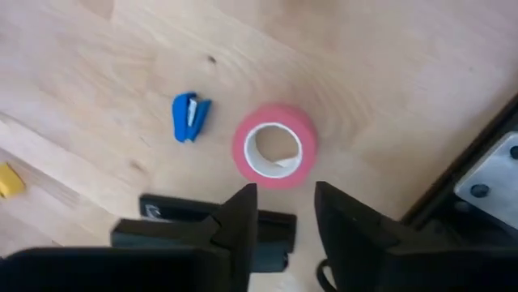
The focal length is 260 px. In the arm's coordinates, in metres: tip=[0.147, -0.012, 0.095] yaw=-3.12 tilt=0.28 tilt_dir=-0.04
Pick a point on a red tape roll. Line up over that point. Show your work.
Red tape roll: at (279, 174)
Where the gripper would land: (307, 137)
Error right in the image ≈ -0.019 m
Error up in the image ≈ -0.031 m
Image right, in the arm's axes = (cos(yaw), sin(yaw)) = (cos(-3.12), sin(-3.12)) = (-1.000, -0.022)
Image up, in the arm's axes = (-sin(yaw), cos(yaw)) = (0.022, -1.000)
Move = error right × image right + error up × image up = -0.019 × (-1.000, -0.022) + (-0.031) × (0.022, -1.000) = (0.018, 0.031) m
Goal = tip + move = (0.147, -0.012) + (0.018, 0.031) = (0.165, 0.019) m
Length of the move = √(0.018² + 0.031²) = 0.036 m
Lined up before moving (within 0.02 m)? 0.036 ≥ 0.02, so no
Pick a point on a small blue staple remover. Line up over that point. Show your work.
Small blue staple remover: at (189, 109)
Where the gripper would land: (307, 137)
Error right in the image ≈ -0.093 m
Error up in the image ≈ 0.014 m
Image right, in the arm's axes = (cos(yaw), sin(yaw)) = (cos(-3.12), sin(-3.12)) = (-1.000, -0.022)
Image up, in the arm's axes = (-sin(yaw), cos(yaw)) = (0.022, -1.000)
Move = error right × image right + error up × image up = -0.093 × (-1.000, -0.022) + 0.014 × (0.022, -1.000) = (0.093, -0.012) m
Goal = tip + move = (0.147, -0.012) + (0.093, -0.012) = (0.240, -0.024) m
Length of the move = √(0.093² + (-0.012)²) = 0.094 m
Lined up before moving (within 0.02 m)? 0.094 ≥ 0.02, so no
